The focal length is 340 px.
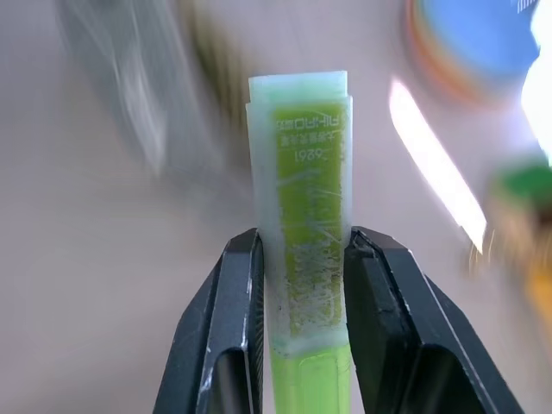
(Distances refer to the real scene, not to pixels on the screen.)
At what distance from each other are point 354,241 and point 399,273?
0.024 m

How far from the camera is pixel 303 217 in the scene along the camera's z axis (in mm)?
88

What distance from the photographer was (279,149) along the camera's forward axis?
8.4cm

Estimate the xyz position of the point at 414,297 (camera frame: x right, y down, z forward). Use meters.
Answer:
(0.027, 0.017, 0.064)

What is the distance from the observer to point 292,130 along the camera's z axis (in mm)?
82

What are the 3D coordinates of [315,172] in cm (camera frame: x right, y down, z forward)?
(1.1, -0.9, 8.5)

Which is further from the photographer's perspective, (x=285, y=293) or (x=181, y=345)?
(x=285, y=293)

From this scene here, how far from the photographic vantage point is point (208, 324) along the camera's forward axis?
62mm

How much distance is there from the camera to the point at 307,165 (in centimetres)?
8.4

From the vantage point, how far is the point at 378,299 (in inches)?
2.54

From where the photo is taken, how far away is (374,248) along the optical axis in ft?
0.272

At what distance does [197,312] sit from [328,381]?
0.062 m

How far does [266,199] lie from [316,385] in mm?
63

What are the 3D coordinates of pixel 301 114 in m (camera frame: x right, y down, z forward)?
(0.007, -0.022, 0.082)

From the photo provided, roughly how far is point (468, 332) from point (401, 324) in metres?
0.012

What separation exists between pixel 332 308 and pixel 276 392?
1.58 inches

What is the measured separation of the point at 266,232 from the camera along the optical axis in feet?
0.304

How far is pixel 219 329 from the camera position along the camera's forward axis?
2.39 inches

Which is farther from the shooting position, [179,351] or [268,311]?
[268,311]

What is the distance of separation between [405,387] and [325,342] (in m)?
0.041

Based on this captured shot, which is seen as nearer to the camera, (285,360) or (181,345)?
(181,345)
